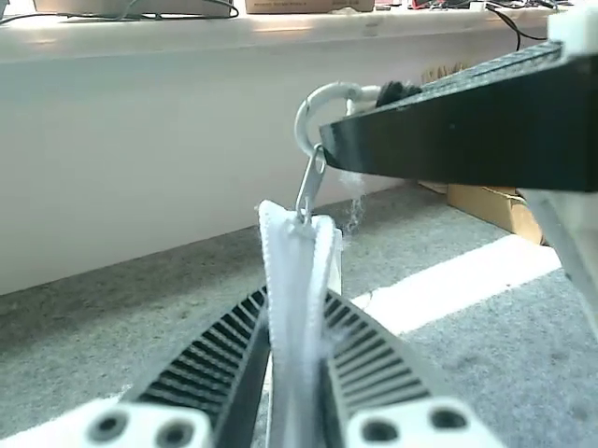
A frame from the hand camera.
In terms of distance to the camera, between the cardboard box @ column 486, row 201 and the white wall @ column 141, row 141 the larger belongs to the cardboard box.
Relative to the camera, the surface at column 415, row 336 sits at a depth of 38.7 cm.
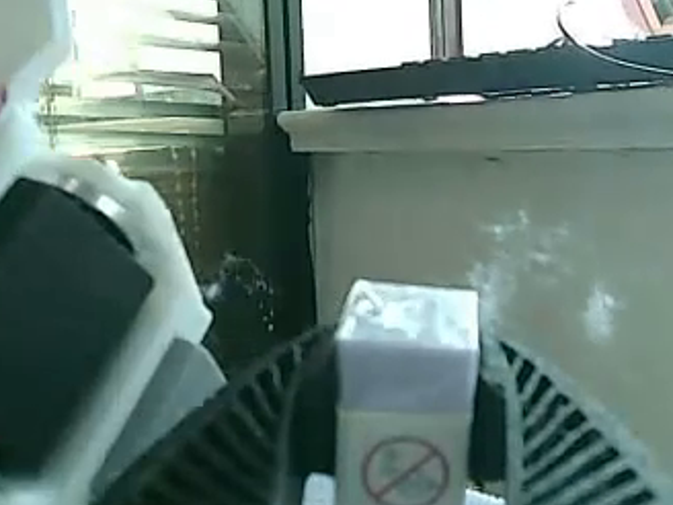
In terms of distance to the camera, between the white sill @ column 454, row 124 and the surface at column 148, row 25 the larger belongs to the surface at column 148, row 25.
Relative to the camera, the surface at column 573, row 278 sits at a depth of 54.3 cm.
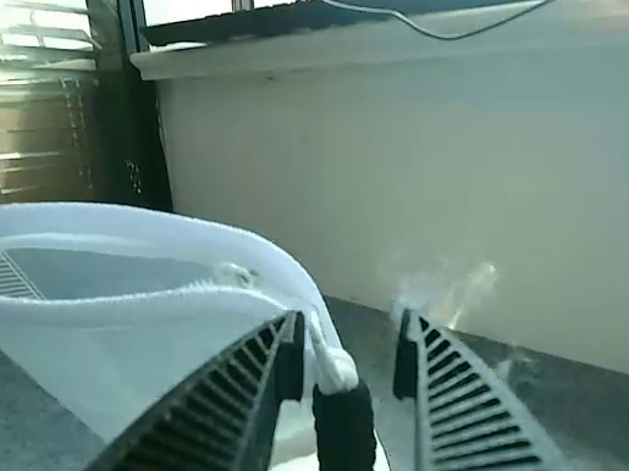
In terms of distance to the camera, between the surface at column 48, row 356 and the surface at column 374, row 316 the larger belongs to the surface at column 374, row 316.
Relative to the camera, the surface at column 531, row 258 sits at a depth of 41.9 cm.
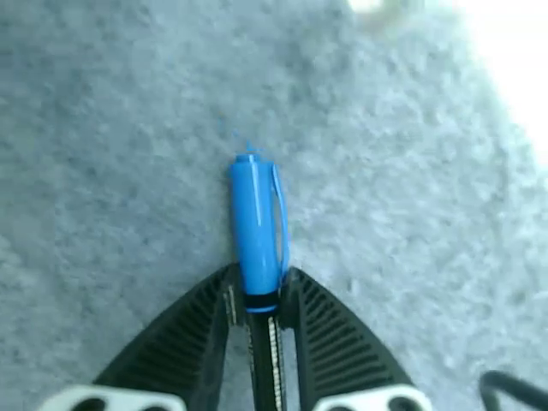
Relative to the camera, the surface at column 117, row 371 sits at a depth of 7.9 cm.
